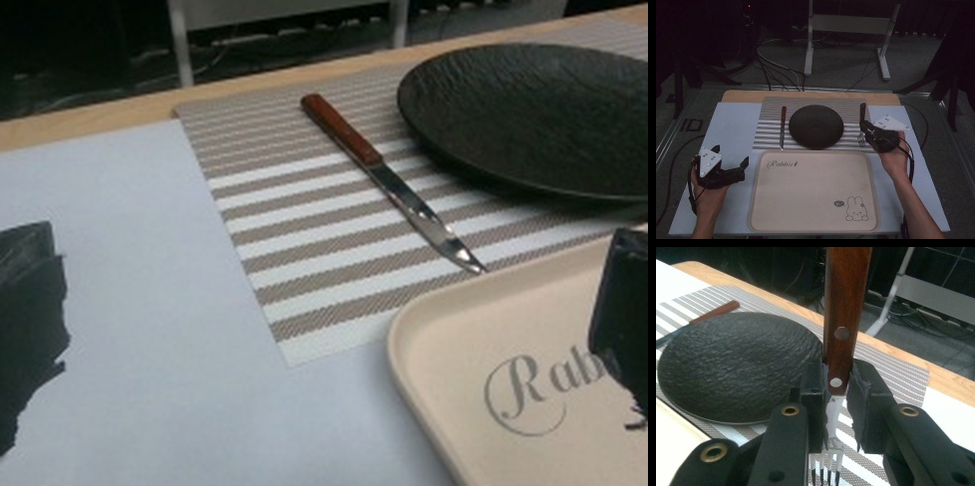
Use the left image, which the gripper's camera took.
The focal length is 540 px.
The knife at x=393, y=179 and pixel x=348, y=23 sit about 212.9 cm from each other.
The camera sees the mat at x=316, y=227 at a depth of 29.3 cm.
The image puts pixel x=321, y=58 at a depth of 202.2 cm.
